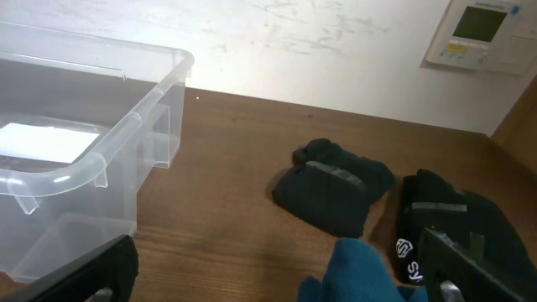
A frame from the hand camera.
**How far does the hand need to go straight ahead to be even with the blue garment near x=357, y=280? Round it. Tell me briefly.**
Looks like 0.04 m.

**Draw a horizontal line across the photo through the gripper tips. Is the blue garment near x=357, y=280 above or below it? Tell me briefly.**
The blue garment near x=357, y=280 appears below the gripper tips in the photo.

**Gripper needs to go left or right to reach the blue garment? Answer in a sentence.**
The answer is right.

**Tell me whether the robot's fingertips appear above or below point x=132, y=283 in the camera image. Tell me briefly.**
The robot's fingertips appear above point x=132, y=283 in the camera image.

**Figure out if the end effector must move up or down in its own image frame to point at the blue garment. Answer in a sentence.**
Move the hand down.

